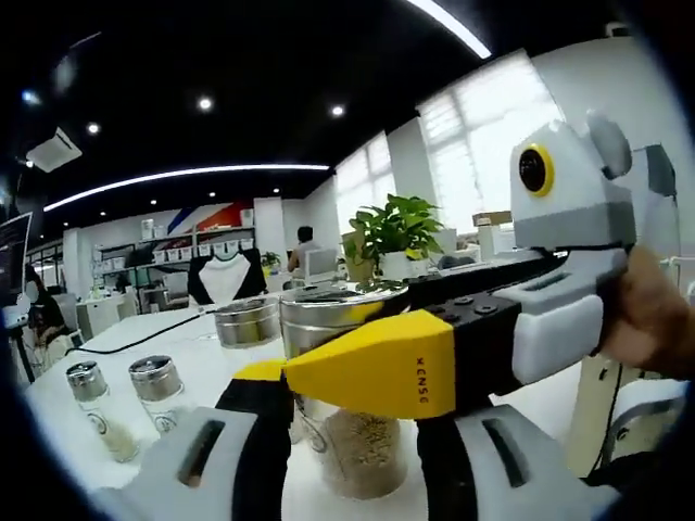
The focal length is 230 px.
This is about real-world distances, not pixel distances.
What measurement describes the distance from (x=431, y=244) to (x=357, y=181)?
10.240 ft

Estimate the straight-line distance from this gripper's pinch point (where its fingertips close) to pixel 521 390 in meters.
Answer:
0.177

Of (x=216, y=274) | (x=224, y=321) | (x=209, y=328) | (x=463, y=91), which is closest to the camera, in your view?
(x=224, y=321)

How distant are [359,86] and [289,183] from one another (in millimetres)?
3329

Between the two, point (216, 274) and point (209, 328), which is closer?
point (209, 328)

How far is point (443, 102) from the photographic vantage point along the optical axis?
81.92 inches

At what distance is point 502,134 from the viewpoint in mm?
1635

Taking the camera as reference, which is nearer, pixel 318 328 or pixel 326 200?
pixel 318 328

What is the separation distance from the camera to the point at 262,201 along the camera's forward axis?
15.951 feet

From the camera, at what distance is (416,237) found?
87.1 centimetres

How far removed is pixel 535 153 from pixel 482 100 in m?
2.591

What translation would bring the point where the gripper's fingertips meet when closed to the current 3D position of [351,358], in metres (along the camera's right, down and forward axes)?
(0.002, -0.026, -0.072)

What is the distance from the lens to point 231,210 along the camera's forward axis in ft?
15.168

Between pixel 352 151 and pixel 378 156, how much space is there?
2.254 feet

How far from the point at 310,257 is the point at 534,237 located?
2515 millimetres

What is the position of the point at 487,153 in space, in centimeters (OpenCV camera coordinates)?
(132.2, -106.0, 183.5)

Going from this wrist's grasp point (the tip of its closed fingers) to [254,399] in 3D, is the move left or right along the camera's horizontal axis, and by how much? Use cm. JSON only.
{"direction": "left", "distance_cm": 3.5}

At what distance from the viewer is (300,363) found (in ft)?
0.188

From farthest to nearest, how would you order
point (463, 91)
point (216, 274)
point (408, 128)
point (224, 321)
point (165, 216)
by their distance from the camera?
1. point (165, 216)
2. point (408, 128)
3. point (463, 91)
4. point (216, 274)
5. point (224, 321)

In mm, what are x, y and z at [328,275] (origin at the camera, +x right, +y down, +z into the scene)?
(-316, 187, 2707)

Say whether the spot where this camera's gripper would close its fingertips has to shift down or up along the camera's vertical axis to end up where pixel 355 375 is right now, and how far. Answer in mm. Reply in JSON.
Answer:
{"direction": "up", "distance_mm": 21}

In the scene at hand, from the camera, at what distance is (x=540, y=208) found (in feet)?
0.285

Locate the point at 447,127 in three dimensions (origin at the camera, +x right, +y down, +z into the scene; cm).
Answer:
(105.8, -150.2, 213.6)

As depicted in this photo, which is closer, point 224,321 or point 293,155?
point 224,321

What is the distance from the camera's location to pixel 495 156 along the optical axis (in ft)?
5.789

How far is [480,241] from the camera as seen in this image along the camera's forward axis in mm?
876

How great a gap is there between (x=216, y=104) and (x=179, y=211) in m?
3.182
